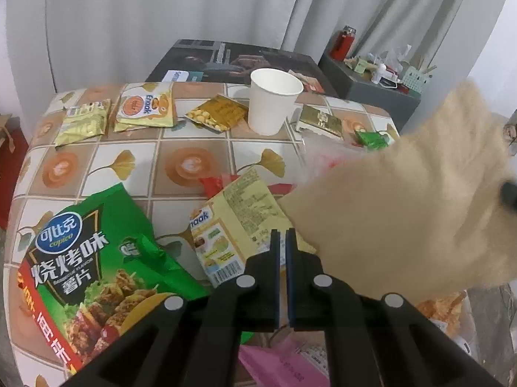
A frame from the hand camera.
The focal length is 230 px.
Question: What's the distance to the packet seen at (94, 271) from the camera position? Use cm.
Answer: 10.9 cm

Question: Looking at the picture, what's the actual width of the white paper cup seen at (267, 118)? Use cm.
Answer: 6.0 cm

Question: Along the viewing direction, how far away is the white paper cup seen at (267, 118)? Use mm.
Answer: 307 mm

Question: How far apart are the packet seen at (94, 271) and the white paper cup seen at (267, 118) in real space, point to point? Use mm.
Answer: 272 mm

